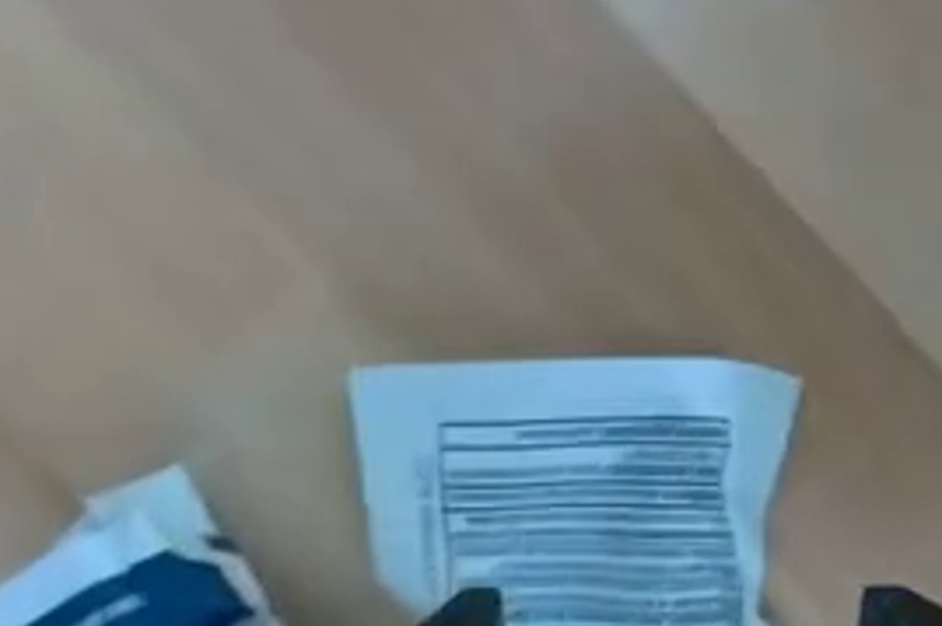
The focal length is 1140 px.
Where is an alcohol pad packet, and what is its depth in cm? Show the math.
Position in the image: (572, 477)
Endpoints: (372, 538), (761, 538)
Size in the image = 761 − 372 = 389 px
Physical size ≈ 4.6 cm
Distance from the camera = focal length × physical size ÷ size in the image = 1140 × 4.6 ÷ 389 = 13.5 cm
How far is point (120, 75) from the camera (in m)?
0.128
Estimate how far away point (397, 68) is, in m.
0.122
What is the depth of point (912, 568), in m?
0.130
